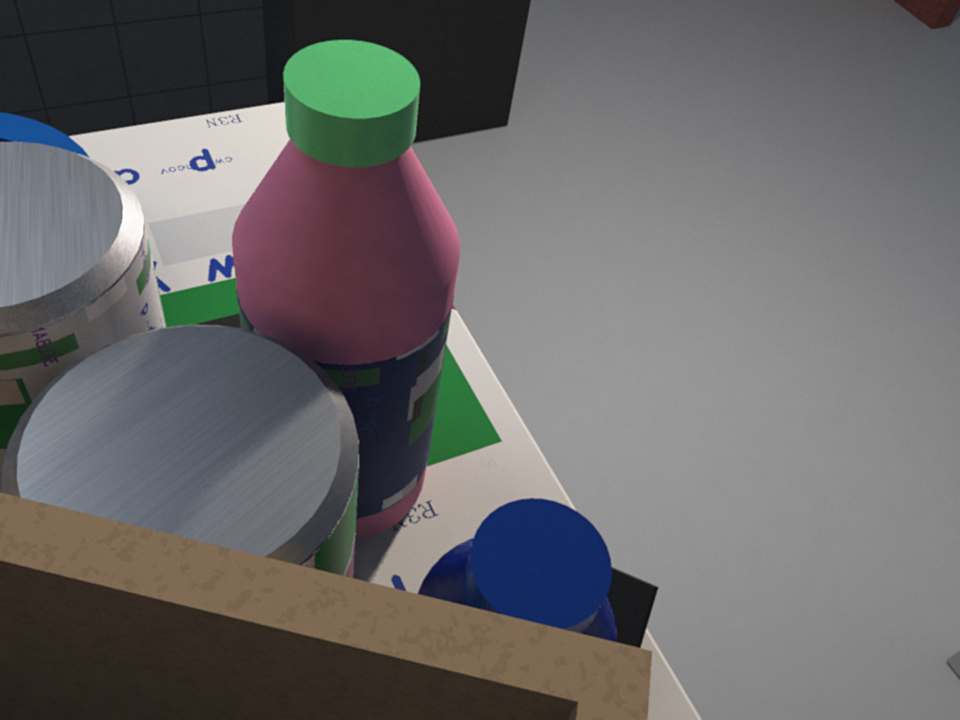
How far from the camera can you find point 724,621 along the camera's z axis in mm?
1078

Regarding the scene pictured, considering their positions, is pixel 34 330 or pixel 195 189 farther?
pixel 195 189

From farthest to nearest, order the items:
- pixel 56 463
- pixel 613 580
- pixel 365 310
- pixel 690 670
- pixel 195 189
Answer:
pixel 690 670 → pixel 195 189 → pixel 613 580 → pixel 365 310 → pixel 56 463

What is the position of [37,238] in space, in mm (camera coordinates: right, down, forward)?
(-102, -28, 205)

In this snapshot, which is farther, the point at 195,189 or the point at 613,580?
the point at 195,189

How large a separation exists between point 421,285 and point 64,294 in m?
0.08

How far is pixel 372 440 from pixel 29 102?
1.400 ft

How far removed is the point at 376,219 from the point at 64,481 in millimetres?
88

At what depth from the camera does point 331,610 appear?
109mm

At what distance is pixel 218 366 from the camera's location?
0.20 metres

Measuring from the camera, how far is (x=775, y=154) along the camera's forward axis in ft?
5.63

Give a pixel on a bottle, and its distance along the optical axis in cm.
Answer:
(356, 259), 21.0 cm

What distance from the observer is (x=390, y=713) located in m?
0.12

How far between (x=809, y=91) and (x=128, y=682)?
78.62 inches

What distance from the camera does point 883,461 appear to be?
126.8 centimetres

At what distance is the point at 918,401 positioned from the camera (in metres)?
1.35

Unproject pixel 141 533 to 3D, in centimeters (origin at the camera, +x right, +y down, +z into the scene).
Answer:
(-4.3, 2.2, 11.2)

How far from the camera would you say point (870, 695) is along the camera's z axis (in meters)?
1.04
